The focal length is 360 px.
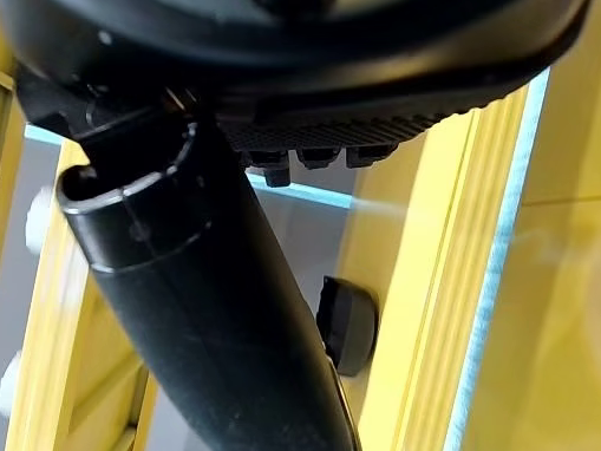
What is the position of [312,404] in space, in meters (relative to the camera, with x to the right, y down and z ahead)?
(0.002, 0.038, 0.075)

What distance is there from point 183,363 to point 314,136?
0.169 feet

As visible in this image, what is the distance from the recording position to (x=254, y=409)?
0.231 ft

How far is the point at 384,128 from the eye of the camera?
71 mm

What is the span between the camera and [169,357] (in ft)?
0.21

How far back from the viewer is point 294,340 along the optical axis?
7.1cm

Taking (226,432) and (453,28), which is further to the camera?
(226,432)

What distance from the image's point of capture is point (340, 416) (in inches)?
3.29

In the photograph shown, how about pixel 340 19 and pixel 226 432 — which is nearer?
pixel 340 19

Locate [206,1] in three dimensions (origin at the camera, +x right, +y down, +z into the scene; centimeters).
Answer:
(-1.3, -3.0, 4.7)

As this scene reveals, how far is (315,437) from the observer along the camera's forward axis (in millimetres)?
77

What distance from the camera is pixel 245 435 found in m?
0.07

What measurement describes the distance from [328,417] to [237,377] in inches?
1.02

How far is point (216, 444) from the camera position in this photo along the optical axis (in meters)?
0.07

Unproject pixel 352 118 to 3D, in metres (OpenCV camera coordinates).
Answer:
(0.009, -0.019, 0.066)

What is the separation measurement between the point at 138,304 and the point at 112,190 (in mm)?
20

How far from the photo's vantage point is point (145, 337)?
63 mm

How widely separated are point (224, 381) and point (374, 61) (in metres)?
0.06
